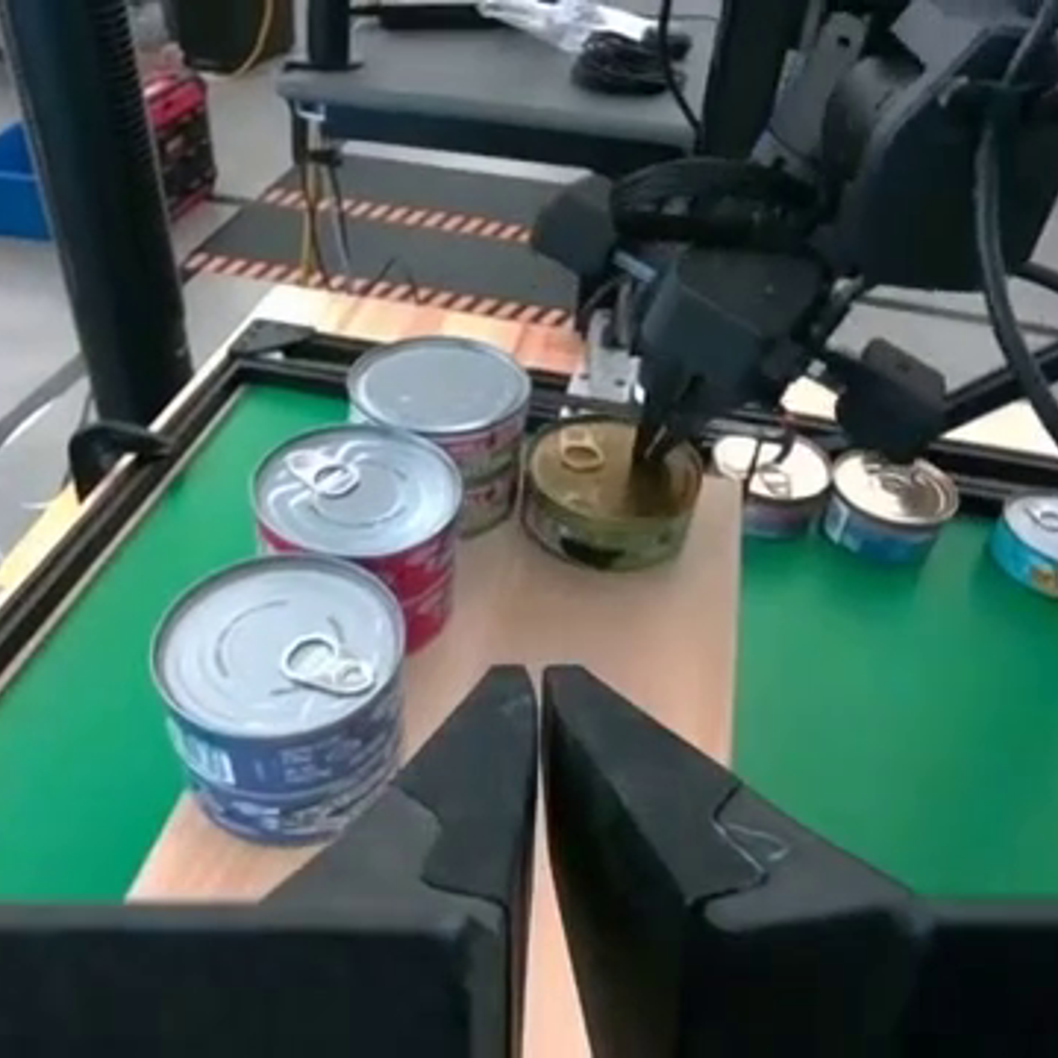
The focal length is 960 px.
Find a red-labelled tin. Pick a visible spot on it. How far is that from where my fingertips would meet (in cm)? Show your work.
Where the fingertips would meet: pixel (539, 704), depth ≈ 11.0 cm
Red-labelled tin: pixel (360, 524), depth ≈ 37.4 cm
Ahead = object depth - fingertip depth = 37.4 - 11.0 = 26.4 cm
Right of the fingertips ≈ -4.6 cm
Down from the fingertips ≈ -2.4 cm
Straight-line distance = √(ahead² + right² + down²) = √(26.4² + (-4.6)² + (-2.4)²) = 26.9 cm
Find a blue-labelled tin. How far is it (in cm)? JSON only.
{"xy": [283, 700], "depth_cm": 30.3}
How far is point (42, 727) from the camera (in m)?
0.547
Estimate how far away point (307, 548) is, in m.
0.361
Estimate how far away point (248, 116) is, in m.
3.716
